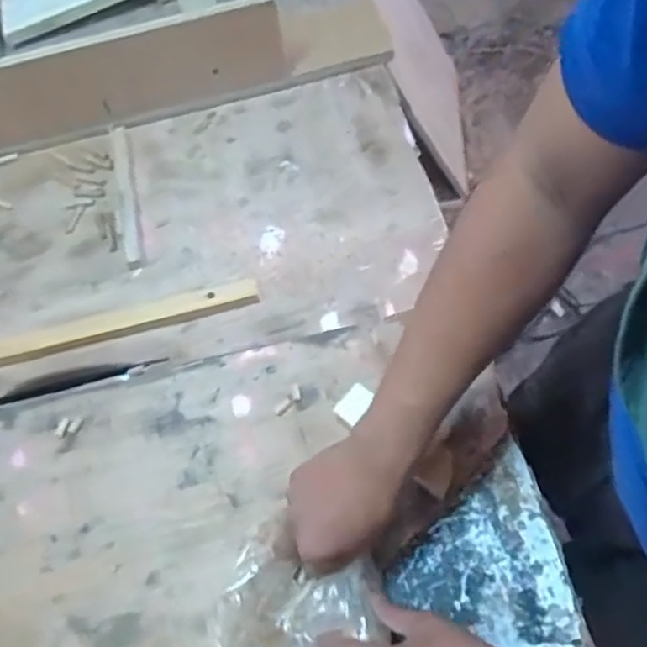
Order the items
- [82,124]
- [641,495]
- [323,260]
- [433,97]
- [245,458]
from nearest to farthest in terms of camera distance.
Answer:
[641,495] → [245,458] → [323,260] → [82,124] → [433,97]

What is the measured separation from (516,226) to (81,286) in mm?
526

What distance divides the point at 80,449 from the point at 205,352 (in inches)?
6.25

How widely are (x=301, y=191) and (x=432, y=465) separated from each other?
0.374 meters

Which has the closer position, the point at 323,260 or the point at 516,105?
the point at 323,260

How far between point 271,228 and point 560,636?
1.665 ft

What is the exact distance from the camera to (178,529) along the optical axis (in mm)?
602

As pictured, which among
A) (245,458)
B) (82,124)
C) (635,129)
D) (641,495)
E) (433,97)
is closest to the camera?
(635,129)

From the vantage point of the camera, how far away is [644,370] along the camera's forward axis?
0.328 metres

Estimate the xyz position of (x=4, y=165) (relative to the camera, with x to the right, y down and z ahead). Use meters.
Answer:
(-0.400, -0.197, 0.811)

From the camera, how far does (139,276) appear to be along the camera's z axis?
738mm

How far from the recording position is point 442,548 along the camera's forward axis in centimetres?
57.7

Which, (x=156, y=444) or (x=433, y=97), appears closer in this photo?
(x=156, y=444)

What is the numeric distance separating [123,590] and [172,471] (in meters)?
0.113

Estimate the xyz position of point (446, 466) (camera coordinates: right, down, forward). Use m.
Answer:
(0.113, 0.132, 0.586)

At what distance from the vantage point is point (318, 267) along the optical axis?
0.723 meters

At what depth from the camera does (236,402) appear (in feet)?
2.157

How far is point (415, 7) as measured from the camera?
1538 mm

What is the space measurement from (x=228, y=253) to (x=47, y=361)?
0.231 meters

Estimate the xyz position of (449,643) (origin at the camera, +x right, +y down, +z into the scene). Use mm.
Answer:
(92, 232, 460)

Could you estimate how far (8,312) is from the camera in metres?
0.728

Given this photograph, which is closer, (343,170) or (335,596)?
(335,596)

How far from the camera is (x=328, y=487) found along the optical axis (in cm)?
48.7
